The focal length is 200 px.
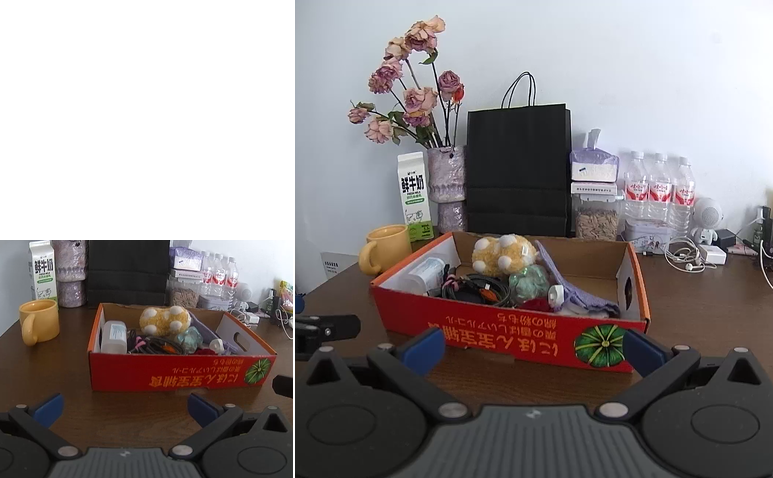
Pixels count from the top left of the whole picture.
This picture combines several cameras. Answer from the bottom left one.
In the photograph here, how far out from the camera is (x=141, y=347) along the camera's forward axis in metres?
0.327

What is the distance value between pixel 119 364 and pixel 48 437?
200 mm

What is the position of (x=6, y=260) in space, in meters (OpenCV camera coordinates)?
(-0.548, -0.390, 0.557)

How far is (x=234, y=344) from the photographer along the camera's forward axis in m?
0.436

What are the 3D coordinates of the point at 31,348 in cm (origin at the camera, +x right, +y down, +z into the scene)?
(-24.7, -2.0, 37.1)

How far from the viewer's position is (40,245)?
45.0 cm

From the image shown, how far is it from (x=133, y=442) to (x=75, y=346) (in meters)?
0.258

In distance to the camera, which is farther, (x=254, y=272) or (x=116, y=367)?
(x=254, y=272)

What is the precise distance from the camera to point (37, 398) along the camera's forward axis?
0.258 metres

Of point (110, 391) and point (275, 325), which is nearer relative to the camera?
point (110, 391)

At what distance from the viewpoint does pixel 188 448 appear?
6.4cm

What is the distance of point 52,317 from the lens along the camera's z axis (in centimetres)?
39.4

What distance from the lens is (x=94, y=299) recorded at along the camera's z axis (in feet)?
1.983

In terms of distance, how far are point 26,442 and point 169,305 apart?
0.660 meters

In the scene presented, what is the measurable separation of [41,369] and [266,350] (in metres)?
0.426

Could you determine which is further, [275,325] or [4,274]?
[275,325]

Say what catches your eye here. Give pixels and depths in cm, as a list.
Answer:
- green crumpled ball [189, 339]: 37.8 cm
- black paper bag [128, 259]: 55.0 cm
- white plug [217, 345]: 35.3 cm
- yellow mug [39, 321]: 36.8 cm
- yellow spotted plush toy [163, 320]: 36.9 cm
- red cardboard box [179, 374]: 28.7 cm

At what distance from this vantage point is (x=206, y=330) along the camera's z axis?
0.375m
